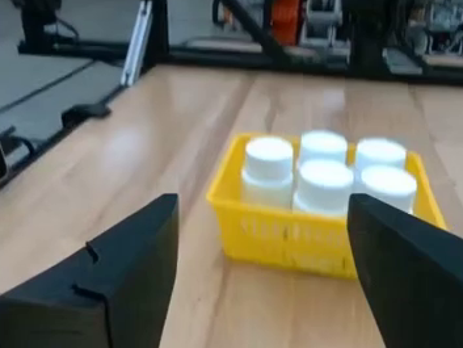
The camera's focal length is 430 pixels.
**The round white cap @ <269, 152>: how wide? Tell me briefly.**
Around 35mm, I'd say.

